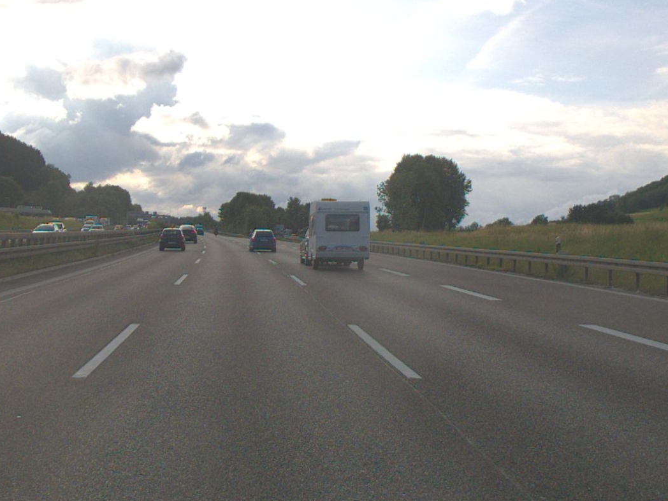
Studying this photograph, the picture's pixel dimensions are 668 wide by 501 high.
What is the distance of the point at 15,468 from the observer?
21.2 ft

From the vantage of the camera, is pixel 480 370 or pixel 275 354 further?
pixel 275 354

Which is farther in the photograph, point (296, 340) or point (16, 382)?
point (296, 340)

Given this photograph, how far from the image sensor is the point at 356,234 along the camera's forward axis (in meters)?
37.2

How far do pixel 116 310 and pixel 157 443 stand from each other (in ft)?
38.6

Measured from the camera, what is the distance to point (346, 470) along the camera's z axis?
659 centimetres

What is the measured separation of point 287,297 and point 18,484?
1638cm

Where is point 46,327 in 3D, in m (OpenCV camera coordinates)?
(-4.38, 1.13, 15.56)

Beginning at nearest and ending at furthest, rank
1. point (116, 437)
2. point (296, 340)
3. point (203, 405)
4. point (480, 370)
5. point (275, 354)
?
point (116, 437), point (203, 405), point (480, 370), point (275, 354), point (296, 340)

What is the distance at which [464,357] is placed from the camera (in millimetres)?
12444

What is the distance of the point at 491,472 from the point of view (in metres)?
6.63

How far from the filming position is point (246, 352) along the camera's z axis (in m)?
12.6

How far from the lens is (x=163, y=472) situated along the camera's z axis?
253 inches

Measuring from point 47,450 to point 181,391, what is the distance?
277 cm

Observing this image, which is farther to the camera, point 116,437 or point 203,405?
point 203,405

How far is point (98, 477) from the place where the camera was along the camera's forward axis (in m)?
6.26

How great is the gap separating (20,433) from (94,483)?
1697 mm

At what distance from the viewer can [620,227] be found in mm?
49742

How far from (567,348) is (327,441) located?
685 cm

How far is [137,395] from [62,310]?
31.4 feet

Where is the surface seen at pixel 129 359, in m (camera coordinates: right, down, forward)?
(-2.37, 1.20, 11.84)

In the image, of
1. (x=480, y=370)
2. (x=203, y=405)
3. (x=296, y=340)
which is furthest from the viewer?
(x=296, y=340)

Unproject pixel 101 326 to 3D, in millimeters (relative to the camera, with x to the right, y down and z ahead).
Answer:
(-3572, 1118, 15709)
